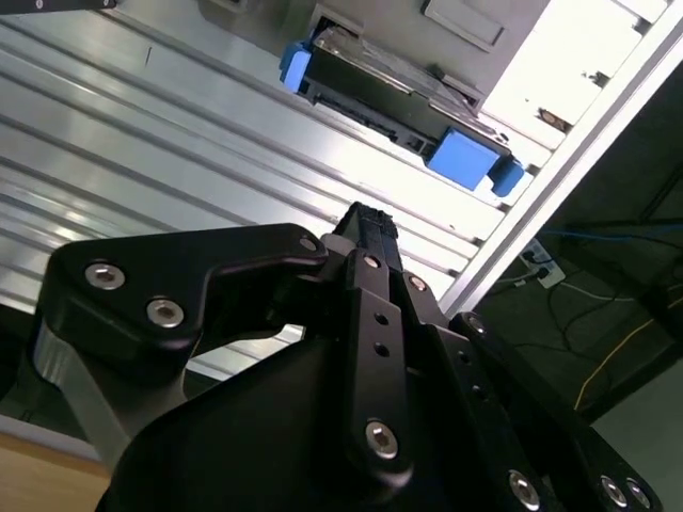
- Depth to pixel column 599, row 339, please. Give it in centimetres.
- 150.1 cm
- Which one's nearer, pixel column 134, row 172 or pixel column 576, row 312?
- pixel column 134, row 172
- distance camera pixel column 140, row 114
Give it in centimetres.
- 34.3 cm
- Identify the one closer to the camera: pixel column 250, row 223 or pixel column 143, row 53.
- pixel column 143, row 53
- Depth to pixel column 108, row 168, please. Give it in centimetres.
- 36.8 cm
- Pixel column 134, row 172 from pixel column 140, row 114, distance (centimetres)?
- 5.3 cm
